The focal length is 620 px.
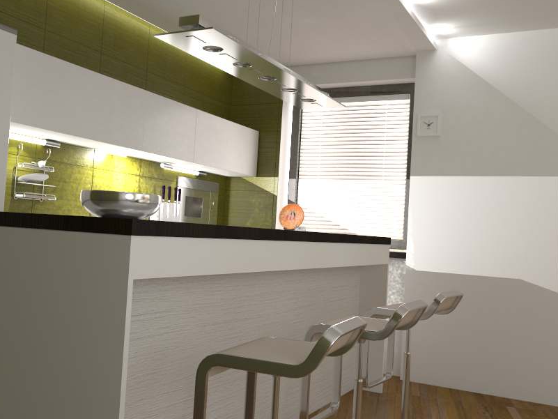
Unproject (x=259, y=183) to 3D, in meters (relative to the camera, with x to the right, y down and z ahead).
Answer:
(-0.19, -0.24, 5.82)

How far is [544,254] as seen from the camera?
4.62 metres

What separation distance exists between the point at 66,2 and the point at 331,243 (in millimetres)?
2380

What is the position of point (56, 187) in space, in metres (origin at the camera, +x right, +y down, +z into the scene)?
(-1.47, -0.15, 4.03)

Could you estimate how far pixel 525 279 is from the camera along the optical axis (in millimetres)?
4666

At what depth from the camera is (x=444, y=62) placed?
16.5 ft

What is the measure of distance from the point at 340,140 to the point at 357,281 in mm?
1604

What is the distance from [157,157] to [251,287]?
1887mm

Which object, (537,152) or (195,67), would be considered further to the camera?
(195,67)

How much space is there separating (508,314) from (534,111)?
1.53 m

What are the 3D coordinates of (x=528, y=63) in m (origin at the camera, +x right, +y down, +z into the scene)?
(1.87, -1.10, 4.75)

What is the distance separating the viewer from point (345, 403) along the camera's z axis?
13.8ft

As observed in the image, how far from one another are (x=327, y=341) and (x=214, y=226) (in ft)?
2.65

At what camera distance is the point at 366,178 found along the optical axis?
557 cm

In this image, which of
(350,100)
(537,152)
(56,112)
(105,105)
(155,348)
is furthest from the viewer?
(350,100)

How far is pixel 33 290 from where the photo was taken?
2140mm

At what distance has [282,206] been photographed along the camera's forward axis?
5.84m

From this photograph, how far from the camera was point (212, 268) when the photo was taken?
241cm

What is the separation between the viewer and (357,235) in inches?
154

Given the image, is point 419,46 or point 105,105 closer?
point 105,105

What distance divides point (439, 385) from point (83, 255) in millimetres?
3630

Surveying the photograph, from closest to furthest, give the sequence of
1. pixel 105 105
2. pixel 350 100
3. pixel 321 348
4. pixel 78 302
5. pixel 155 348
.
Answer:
pixel 321 348, pixel 78 302, pixel 155 348, pixel 105 105, pixel 350 100

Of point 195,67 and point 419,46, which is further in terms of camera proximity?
point 195,67
